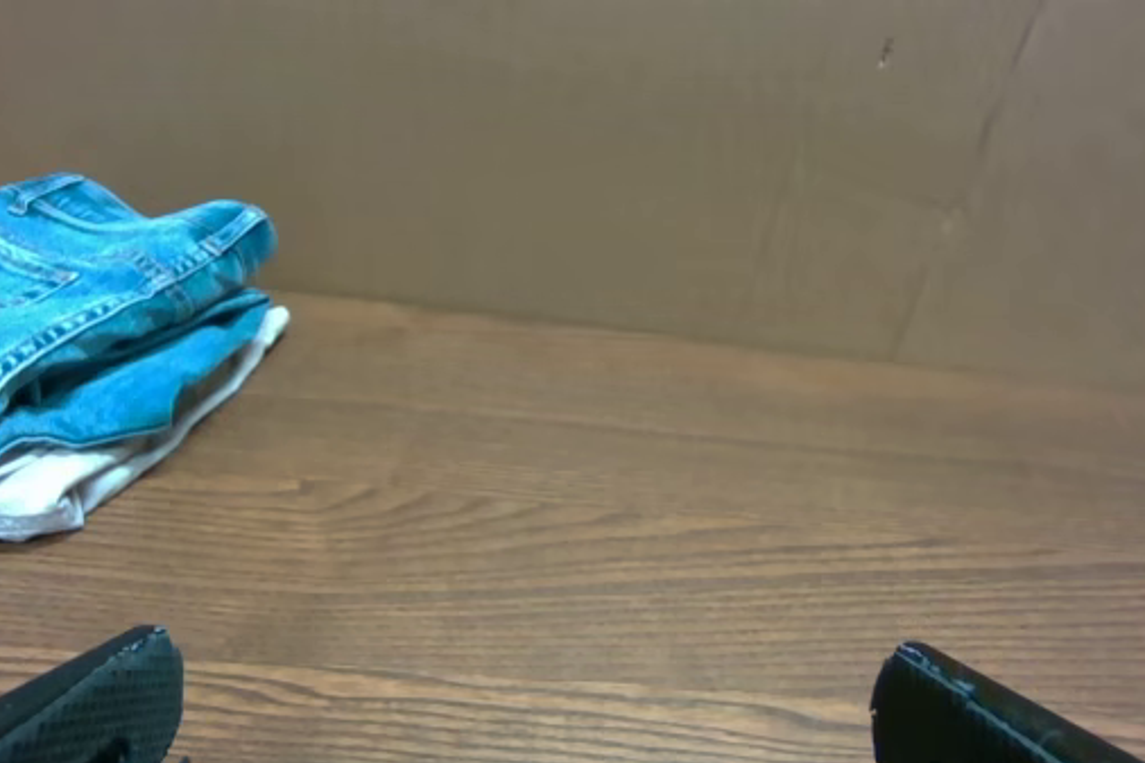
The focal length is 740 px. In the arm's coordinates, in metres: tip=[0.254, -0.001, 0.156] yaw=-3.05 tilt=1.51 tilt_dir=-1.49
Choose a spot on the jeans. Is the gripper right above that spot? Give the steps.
Jeans: pixel (26, 313)
Spot straight below the gripper: below the image
Gap right in the image ~ -0.234 m
Gap up in the image ~ 0.261 m
Image right, in the arm's axes = (cos(yaw), sin(yaw)) = (cos(-3.05), sin(-3.05)) = (-0.996, -0.091)
Image up, in the arm's axes = (-sin(yaw), cos(yaw)) = (0.091, -0.996)
Move = gap right * image right + gap up * image up = -0.234 * (-0.996, -0.091) + 0.261 * (0.091, -0.996) = (0.257, -0.239) m
Goal = tip + move = (0.254, -0.001) + (0.257, -0.239) = (0.511, -0.240) m
Length of the move = sqrt(0.257**2 + (-0.239)**2) = 0.351 m
Lined up (within 0.02 m)? 0.351 >= 0.02, so no
